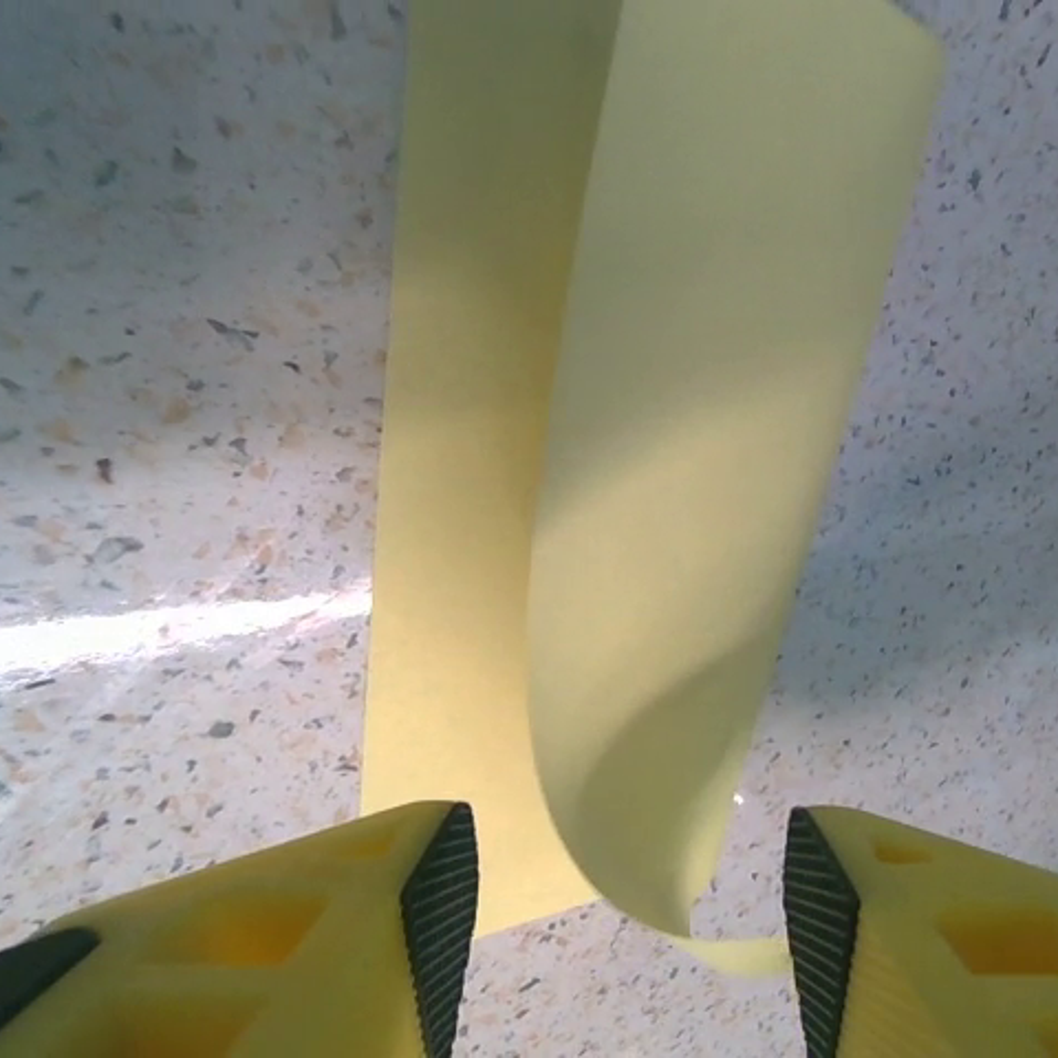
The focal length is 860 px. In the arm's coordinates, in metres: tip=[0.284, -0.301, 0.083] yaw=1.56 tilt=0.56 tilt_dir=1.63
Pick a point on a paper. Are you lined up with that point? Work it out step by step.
Paper: at (655, 192)
Going straight down, the gripper lands at: (410, 574)
Offset right in the picture ~ 0.049 m
Offset up in the picture ~ 0.060 m
Picture right, in the arm's axes = (cos(yaw), sin(yaw)) = (cos(1.56), sin(1.56)) = (0.011, 1.000)
Picture up, in the arm's axes = (-sin(yaw), cos(yaw)) = (-1.000, 0.011)
Move = offset right * picture right + offset up * picture up = 0.049 * (0.011, 1.000) + 0.060 * (-1.000, 0.011) = (-0.059, 0.050) m
Target = tip + move = (0.284, -0.301) + (-0.059, 0.050) = (0.225, -0.251) m
Distance to move = sqrt((-0.059)**2 + 0.050**2) = 0.077 m
Lined up (within 0.02 m)? 0.077 >= 0.02, so no
